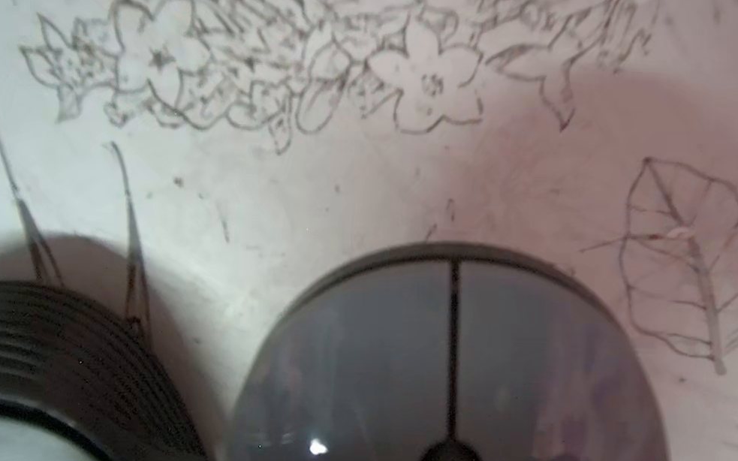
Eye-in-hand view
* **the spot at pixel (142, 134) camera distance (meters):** 0.110
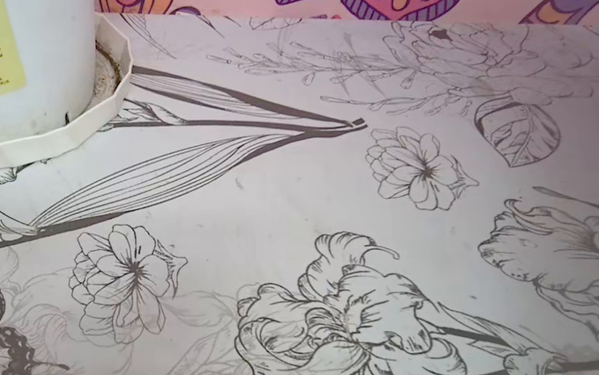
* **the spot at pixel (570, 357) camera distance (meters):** 0.233
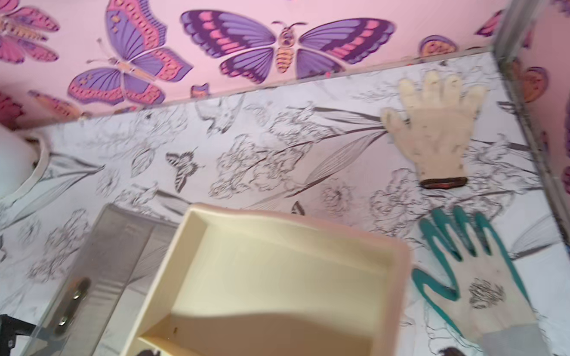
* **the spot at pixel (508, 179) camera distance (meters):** 0.420
